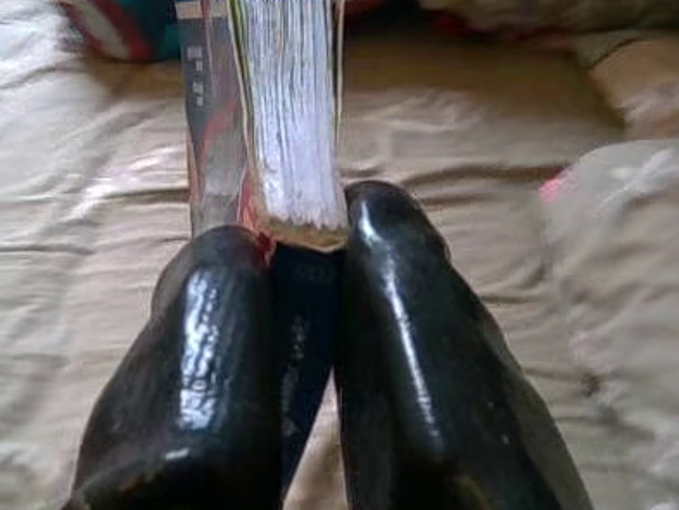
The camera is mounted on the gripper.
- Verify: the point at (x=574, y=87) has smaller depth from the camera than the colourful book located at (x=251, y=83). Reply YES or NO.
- NO
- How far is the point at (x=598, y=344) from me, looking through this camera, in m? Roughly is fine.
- 0.51 m
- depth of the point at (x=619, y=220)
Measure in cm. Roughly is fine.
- 54 cm
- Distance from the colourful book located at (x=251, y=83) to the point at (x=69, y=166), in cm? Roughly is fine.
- 68 cm
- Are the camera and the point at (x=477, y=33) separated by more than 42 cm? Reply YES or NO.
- YES
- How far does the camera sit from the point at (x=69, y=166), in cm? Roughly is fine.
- 72 cm
